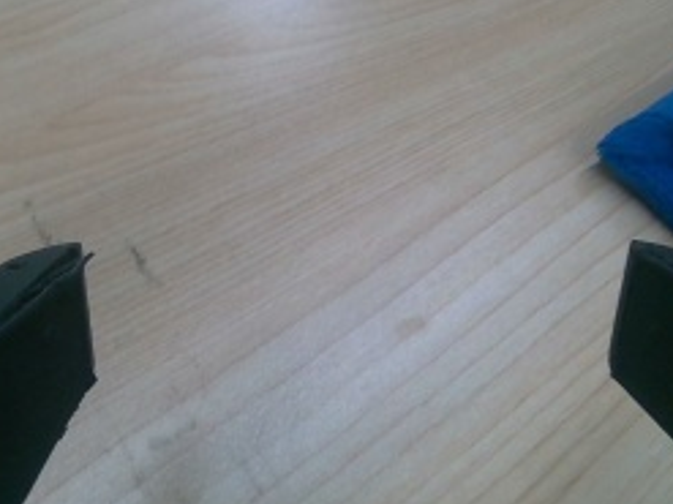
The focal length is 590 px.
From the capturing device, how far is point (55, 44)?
0.681 feet

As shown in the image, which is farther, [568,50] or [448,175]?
[568,50]

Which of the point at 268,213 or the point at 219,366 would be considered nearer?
the point at 219,366

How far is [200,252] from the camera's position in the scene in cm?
17.2

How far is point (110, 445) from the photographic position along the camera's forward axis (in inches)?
5.59

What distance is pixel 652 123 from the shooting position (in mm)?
186

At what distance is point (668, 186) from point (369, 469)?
126 mm

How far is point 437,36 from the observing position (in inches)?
9.09

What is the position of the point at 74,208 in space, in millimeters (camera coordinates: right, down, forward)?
(-80, -13, 174)

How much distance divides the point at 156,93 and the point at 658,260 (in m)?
0.165

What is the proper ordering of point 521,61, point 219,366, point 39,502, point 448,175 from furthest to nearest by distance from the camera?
point 521,61 → point 448,175 → point 219,366 → point 39,502

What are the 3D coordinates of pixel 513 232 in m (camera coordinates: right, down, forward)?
(0.054, -0.006, 0.188)

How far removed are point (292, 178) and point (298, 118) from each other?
0.026m

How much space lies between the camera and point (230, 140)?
0.194m

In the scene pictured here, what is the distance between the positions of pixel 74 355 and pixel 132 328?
76mm

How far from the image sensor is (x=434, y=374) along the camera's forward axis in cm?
16.2

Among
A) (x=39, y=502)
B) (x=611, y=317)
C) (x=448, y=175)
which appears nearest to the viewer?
(x=39, y=502)

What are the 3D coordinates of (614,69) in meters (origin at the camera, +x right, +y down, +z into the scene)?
(0.105, -0.070, 0.232)

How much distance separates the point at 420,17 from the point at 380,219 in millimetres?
99

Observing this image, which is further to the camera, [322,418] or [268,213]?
[268,213]

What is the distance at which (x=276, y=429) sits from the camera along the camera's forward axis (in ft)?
0.489

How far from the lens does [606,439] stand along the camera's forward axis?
0.158m

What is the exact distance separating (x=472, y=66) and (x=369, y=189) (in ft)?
0.239
